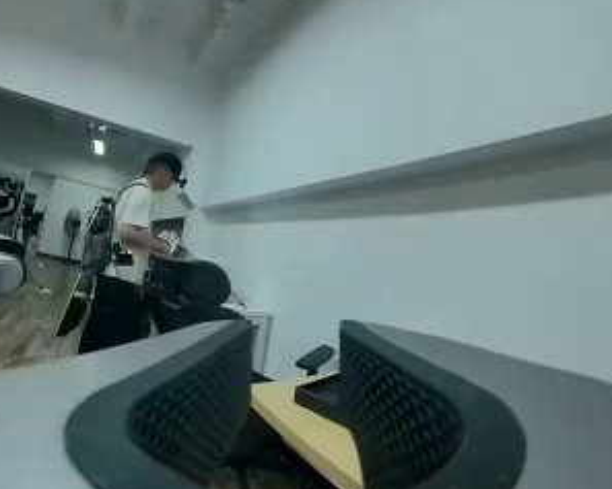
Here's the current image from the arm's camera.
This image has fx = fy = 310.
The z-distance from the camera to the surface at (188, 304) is 1.02 metres.
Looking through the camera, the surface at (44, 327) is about 2.64 metres away.
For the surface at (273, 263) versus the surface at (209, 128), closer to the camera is the surface at (273, 263).
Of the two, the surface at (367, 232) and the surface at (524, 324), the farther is the surface at (367, 232).
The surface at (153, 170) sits 1.92 metres from the camera.
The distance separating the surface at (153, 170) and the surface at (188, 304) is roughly 1.28 metres.
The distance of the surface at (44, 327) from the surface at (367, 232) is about 3.25 metres.
